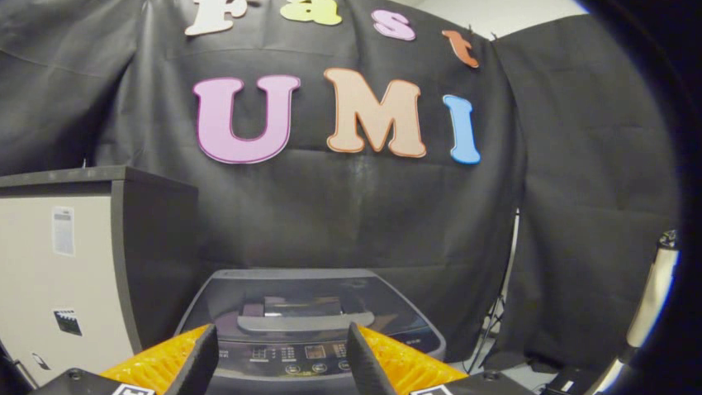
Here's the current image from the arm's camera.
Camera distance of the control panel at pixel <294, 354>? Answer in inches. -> Approximately 11.0 in.
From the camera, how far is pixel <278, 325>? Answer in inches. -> Approximately 13.5 in.
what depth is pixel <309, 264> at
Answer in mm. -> Approximately 732 mm.
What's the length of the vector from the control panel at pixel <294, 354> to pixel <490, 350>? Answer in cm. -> Approximately 124.0 cm.
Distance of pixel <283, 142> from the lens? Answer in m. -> Approximately 0.706 m.
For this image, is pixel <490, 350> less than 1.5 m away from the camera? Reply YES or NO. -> YES.
